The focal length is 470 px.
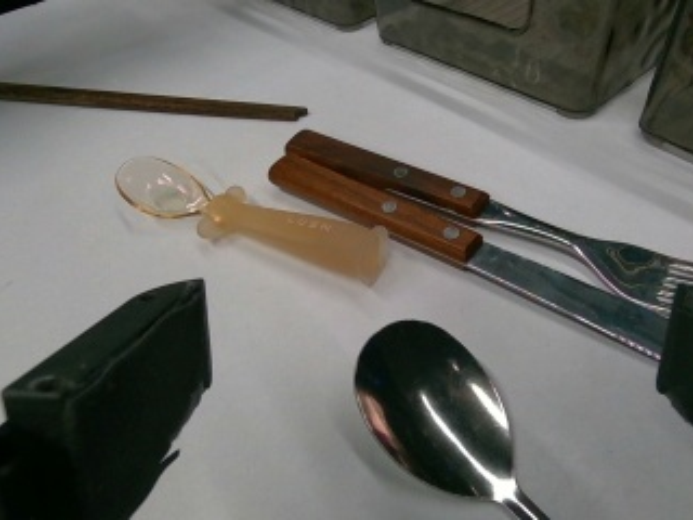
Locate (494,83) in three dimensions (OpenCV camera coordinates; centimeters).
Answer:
(7.7, -9.1, 23.6)

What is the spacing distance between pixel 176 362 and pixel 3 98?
0.35m

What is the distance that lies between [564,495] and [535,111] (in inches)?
6.61

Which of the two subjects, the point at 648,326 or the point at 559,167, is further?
the point at 559,167

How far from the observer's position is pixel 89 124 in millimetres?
287

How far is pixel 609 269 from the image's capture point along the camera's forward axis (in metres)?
0.15

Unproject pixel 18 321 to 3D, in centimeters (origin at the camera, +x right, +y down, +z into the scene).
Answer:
(-12.5, 2.4, 19.1)

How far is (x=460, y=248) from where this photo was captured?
16.0 centimetres

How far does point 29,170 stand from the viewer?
26.5cm

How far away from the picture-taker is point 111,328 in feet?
0.23

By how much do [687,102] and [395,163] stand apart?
0.371ft

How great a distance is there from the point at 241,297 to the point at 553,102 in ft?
0.54

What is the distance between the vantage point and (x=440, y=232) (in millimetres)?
165

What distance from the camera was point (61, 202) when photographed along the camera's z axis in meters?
0.24

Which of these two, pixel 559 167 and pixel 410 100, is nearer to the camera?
pixel 559 167

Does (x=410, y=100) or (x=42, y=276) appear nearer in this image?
(x=42, y=276)

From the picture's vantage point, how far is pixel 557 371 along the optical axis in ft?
0.43

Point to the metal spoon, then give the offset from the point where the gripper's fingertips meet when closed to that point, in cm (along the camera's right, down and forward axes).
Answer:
(436,414), offset (0.5, 3.3, 0.8)
